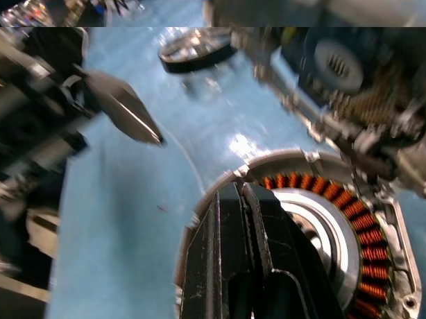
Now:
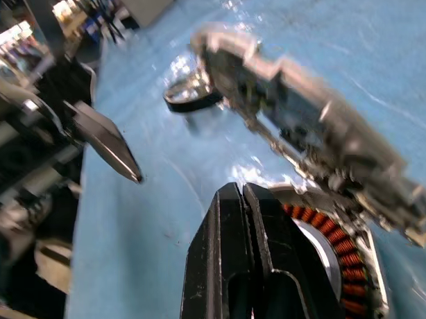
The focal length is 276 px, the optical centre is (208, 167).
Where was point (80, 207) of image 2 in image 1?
[68, 174]
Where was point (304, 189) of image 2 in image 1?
[317, 156]
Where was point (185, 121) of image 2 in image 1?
[182, 84]
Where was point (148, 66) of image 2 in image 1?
[145, 27]
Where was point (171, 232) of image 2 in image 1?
[165, 203]
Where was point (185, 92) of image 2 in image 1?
[183, 51]
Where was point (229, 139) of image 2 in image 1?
[230, 103]
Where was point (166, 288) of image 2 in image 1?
[158, 261]
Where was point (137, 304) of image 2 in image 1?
[126, 277]
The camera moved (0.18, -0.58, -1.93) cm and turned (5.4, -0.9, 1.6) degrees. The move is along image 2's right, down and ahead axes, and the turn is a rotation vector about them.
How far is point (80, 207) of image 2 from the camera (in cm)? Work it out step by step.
Same point in image 1: (68, 174)
Lens distortion: small
Corrected for the turn = (68, 174) rotated by (-5.4, 0.9, -1.6) degrees = (73, 204)
Parallax in x = 73 - 80 = -7 px, too small to triangulate
Depth ≈ 33.5 cm
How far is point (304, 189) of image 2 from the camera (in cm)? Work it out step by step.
Same point in image 1: (317, 156)
Lens distortion: small
Corrected for the turn = (317, 156) rotated by (-5.4, 0.9, -1.6) degrees = (322, 179)
Parallax in x = 322 - 304 = 18 px
Pixels from centre = 322 - 208 = 114 px
Depth = (focal length × move right - pixels from centre × move ahead) / parallax = (276 × 0.18 - 114 × (-1.93)) / 18 = (49.68 - (-220.02)) / 18 = 269.7 / 18 = 15.0 cm
